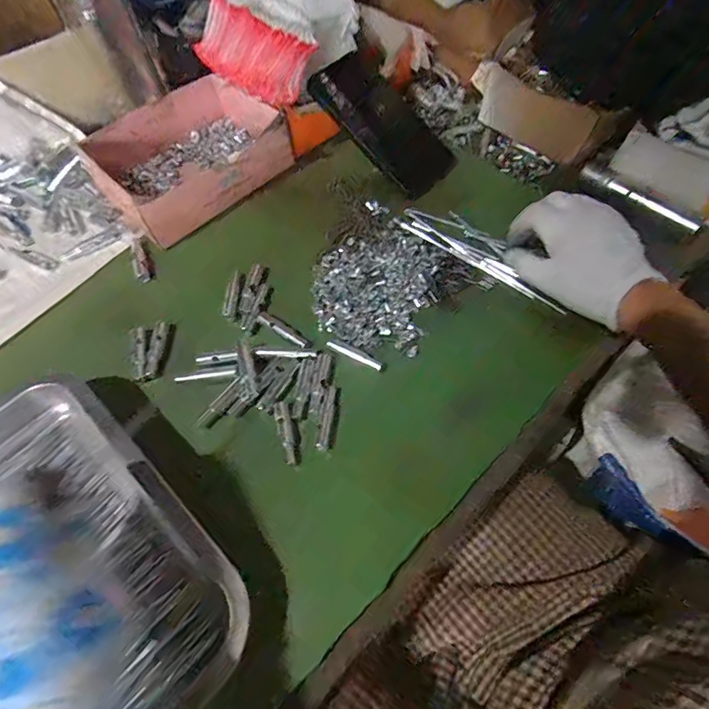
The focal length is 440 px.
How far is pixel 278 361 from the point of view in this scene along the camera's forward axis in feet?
1.21

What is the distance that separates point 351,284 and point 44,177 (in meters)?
0.36

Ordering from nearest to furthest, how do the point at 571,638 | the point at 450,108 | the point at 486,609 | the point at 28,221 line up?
the point at 571,638 < the point at 486,609 < the point at 28,221 < the point at 450,108

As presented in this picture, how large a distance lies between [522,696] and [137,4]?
2.464 ft

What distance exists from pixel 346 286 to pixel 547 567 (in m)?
0.32

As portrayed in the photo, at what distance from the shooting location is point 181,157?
492 mm

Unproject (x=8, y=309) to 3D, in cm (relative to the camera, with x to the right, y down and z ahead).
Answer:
(-32.4, -4.2, 41.2)

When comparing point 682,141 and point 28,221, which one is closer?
point 682,141

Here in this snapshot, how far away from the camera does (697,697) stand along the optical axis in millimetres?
196

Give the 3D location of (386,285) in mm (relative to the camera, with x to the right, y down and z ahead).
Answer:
(29, -63, 404)

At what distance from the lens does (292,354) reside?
1.224ft

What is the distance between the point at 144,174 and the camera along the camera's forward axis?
0.48 meters

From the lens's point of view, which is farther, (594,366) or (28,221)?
(28,221)

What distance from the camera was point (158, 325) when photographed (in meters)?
0.38

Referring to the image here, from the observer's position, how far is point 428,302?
15.70 inches

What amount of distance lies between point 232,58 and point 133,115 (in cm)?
12.4

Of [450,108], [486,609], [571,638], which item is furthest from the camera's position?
[450,108]

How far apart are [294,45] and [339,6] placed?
105 millimetres

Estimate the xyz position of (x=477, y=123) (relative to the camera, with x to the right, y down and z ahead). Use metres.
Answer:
(0.138, -0.260, 0.493)

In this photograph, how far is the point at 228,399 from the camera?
35.4cm

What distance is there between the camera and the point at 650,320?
33.1 cm

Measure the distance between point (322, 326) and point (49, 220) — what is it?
0.31m
